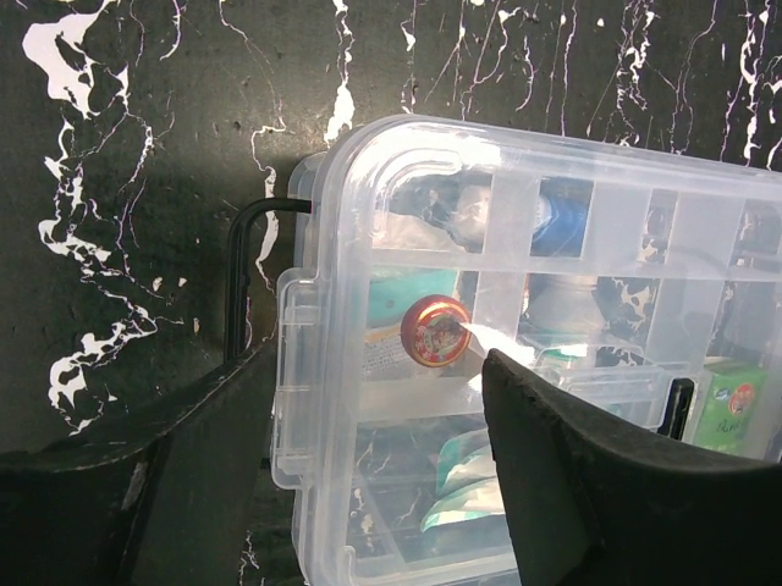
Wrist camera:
The separation between the fingertips and the green carton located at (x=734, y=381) measures 15.9 cm.
